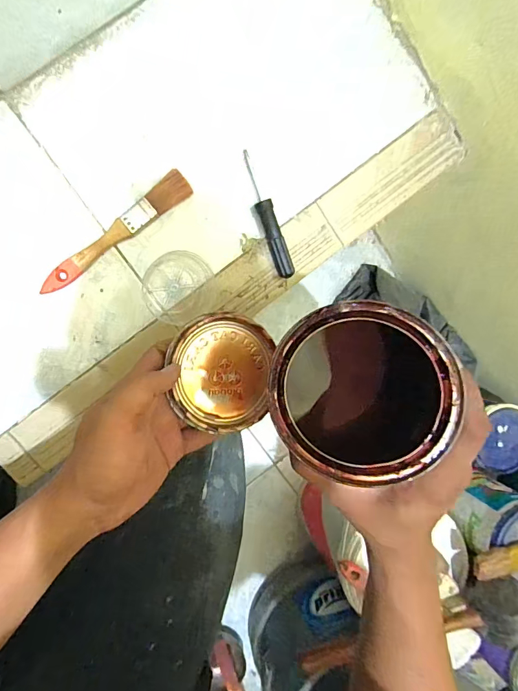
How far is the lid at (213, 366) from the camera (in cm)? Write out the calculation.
Opposite edges: (222, 312), (221, 434)
Physical size across the view ≈ 10.4 cm
Size in pixels = √((222 − 221)² + (434 − 312)²) = 122 px
Focal length ≈ 400 px
Distance = focal length × physical size ÷ size in pixels = 400 × 10.4 ÷ 122 = 34.1 cm
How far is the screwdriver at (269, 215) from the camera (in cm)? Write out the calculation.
Opposite edges: (244, 149), (287, 279)
Physical size across the view ≈ 14.2 cm
Size in pixels = √((287 − 244)² + (279 − 149)²) = 137 px
Distance = focal length × physical size ÷ size in pixels = 400 × 14.2 ÷ 137 = 41.5 cm
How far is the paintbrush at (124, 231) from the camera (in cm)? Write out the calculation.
Opposite edges: (40, 294), (186, 178)
Physical size across the view ≈ 18.2 cm
Size in pixels = √((186 − 40)² + (294 − 178)²) = 186 px
Distance = focal length × physical size ÷ size in pixels = 400 × 18.2 ÷ 186 = 39.1 cm
